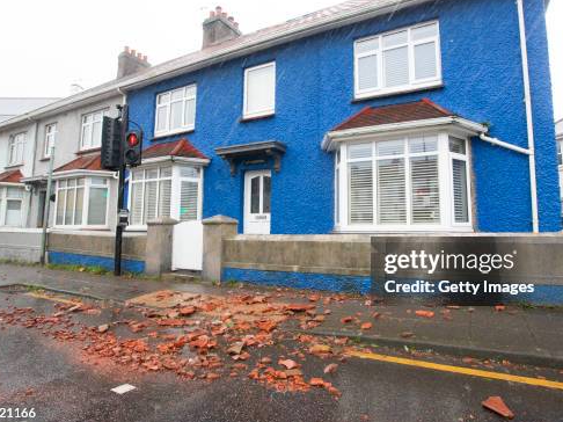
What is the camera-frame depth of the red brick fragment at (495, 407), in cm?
278.1
